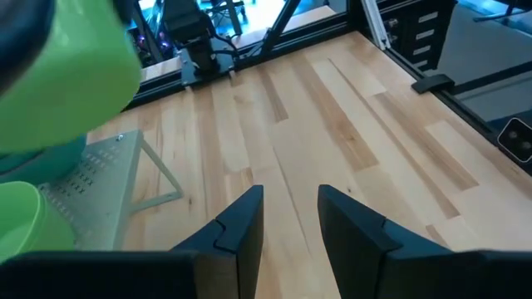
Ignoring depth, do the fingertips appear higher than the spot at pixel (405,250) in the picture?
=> Yes.
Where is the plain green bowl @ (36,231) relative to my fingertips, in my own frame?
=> Left: 17.7 cm, down: 6.3 cm, forward: 6.3 cm.
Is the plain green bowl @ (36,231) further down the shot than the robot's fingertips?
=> Yes.
